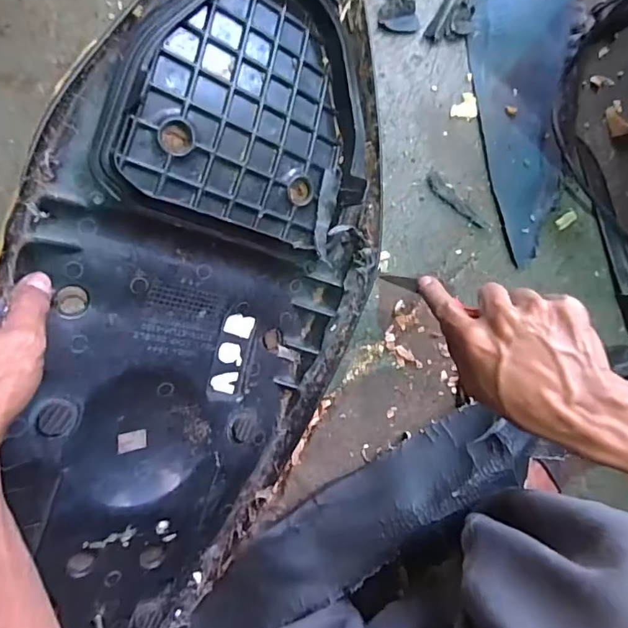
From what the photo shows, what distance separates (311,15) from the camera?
0.422 meters

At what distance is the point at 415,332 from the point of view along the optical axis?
0.528 m

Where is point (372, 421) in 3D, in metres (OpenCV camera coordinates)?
(0.066, 0.115, 0.543)

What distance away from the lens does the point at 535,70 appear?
0.482m

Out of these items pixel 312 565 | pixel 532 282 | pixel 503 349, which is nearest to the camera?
pixel 503 349

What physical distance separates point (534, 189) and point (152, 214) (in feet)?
1.322

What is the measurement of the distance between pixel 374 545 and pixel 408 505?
49 millimetres

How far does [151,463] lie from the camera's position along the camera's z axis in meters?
0.432

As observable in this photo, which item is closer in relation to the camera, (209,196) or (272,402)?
(209,196)

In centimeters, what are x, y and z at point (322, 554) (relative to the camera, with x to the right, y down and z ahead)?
(1.0, 22.7, 48.8)

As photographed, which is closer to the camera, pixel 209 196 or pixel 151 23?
pixel 151 23

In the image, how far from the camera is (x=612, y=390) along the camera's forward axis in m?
0.303

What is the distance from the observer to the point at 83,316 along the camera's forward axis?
383 millimetres

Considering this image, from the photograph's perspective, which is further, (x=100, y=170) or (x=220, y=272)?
(x=220, y=272)

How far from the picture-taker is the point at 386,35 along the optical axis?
18.55 inches

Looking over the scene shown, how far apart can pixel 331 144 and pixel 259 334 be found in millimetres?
199

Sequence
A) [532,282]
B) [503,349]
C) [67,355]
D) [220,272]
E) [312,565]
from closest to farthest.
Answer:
[503,349] → [67,355] → [220,272] → [312,565] → [532,282]

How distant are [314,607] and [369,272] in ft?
1.033

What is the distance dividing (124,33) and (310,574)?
0.488m

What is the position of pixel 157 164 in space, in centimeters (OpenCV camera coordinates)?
(-12.1, -11.8, 36.7)

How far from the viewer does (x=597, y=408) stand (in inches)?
11.98

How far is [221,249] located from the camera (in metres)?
0.426

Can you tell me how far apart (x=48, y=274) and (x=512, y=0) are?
1.684 feet
